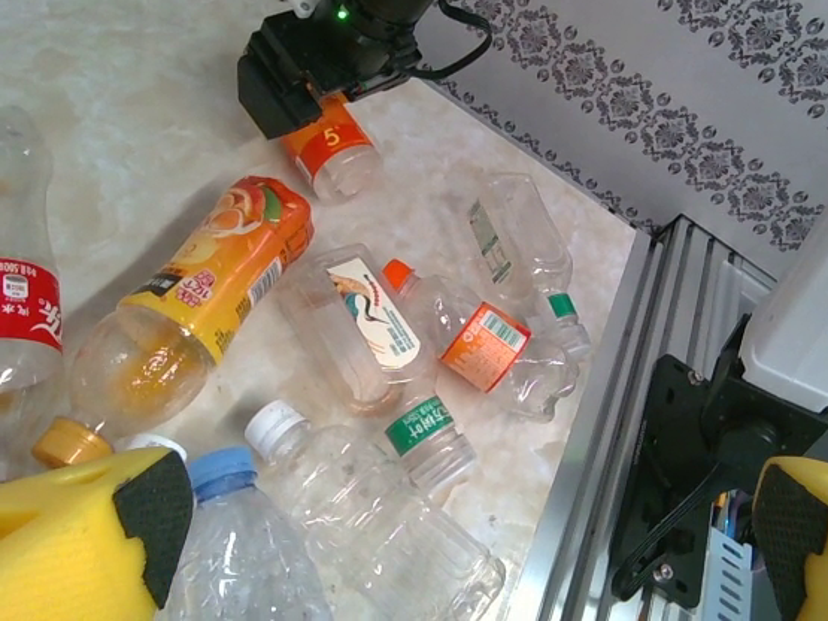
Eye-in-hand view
If the orange juice bottle at 143,363 is the target, is a rightward correction in the camera view the wrong move? -> Yes
From which side should air be blown at the orange juice bottle at 143,363 to move it toward the photo's middle, right or left? -> Left
